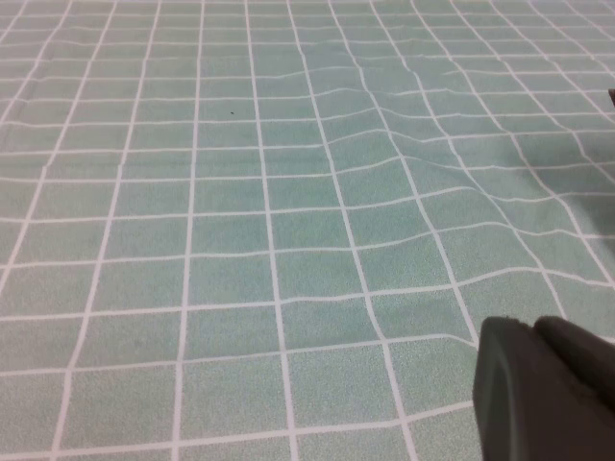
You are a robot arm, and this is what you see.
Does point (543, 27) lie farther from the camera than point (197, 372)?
yep

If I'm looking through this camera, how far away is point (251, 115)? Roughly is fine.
0.46 metres

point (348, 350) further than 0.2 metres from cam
yep

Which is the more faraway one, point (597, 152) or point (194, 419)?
point (597, 152)

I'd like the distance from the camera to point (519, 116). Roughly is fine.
0.46 metres

